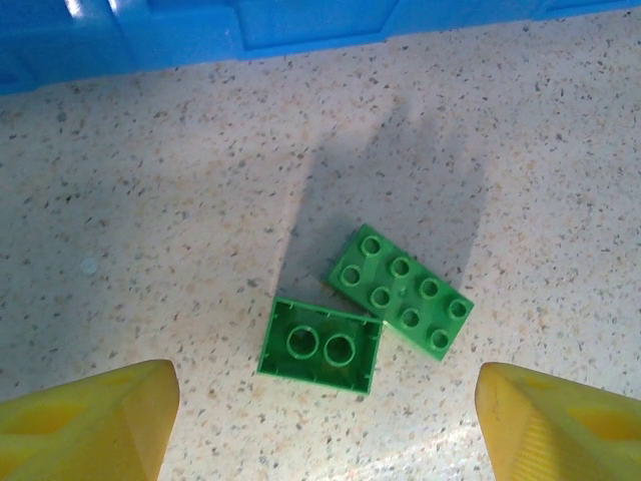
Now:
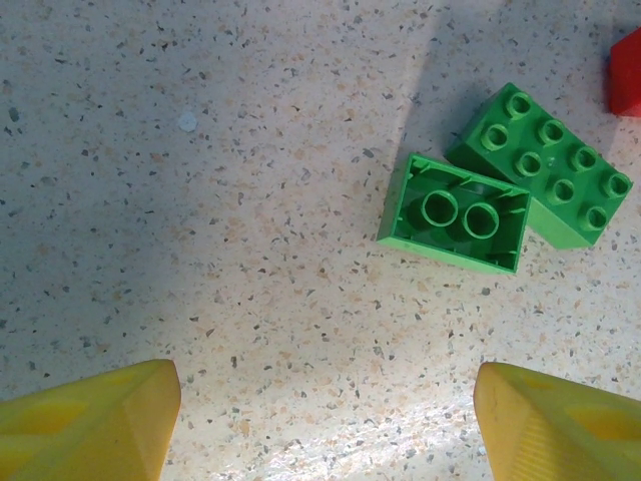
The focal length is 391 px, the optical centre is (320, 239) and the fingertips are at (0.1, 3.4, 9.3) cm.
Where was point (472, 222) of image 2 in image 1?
[335, 348]
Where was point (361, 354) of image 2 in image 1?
[248, 464]
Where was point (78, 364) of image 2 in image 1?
out of view
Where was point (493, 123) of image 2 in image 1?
[349, 264]
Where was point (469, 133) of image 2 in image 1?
[334, 266]
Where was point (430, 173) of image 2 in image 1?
[294, 311]
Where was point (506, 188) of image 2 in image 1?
[361, 320]
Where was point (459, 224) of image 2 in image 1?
[320, 355]
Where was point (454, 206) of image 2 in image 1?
[315, 339]
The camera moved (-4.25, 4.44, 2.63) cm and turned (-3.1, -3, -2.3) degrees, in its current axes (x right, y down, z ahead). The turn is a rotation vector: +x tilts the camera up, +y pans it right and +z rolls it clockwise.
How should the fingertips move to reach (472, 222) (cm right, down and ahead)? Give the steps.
Same point in image 1: (335, 348)
Lens distortion: small
Corrected for the turn = (335, 348) rotated by (3.1, 3, 2.3) degrees = (351, 327)
Disparity in x = 351 - 472 = -121 px
Pixels from centre = 351 - 320 = 31 px
Depth = (focal length × move right - pixels from centre × move ahead) / disparity = (391 × (-4.25) - 31 × 2.63) / (-121) = (-1661.75 - 81.53) / (-121) = -1743.28 / (-121) = 14.4 cm
Right of the camera = (x - centre x) × depth / focal length = (472 - 320) × 14.4 / 391 = 5.6 cm
Down from the camera = (y - centre y) × depth / focal length = (222 - 239) × 14.4 / 391 = -0.6 cm
Offset = (right, down, depth) - fingertips = (5.6, -0.6, 14.4) - (0.1, 3.4, 9.3) = (5.5, -4.0, 5.1) cm
Between the fingers? no
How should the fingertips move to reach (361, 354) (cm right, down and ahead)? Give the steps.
Same point in image 1: (248, 464)
Lens distortion: small
Corrected for the turn = (248, 464) rotated by (3.1, 3, 2.3) degrees = (263, 432)
Disparity in x = 263 - 361 = -98 px
Pixels from centre = 263 - 320 = -57 px
Depth = (focal length × move right - pixels from centre × move ahead) / disparity = (391 × (-4.25) - (-57) × 2.63) / (-98) = (-1661.75 - (-149.91)) / (-98) = -1511.84 / (-98) = 15.4 cm
Right of the camera = (x - centre x) × depth / focal length = (361 - 320) × 15.4 / 391 = 1.6 cm
Down from the camera = (y - centre y) × depth / focal length = (354 - 239) × 15.4 / 391 = 4.5 cm
Offset = (right, down, depth) - fingertips = (1.6, 4.5, 15.4) - (0.1, 3.4, 9.3) = (1.5, 1.1, 6.1) cm
Between the fingers? no
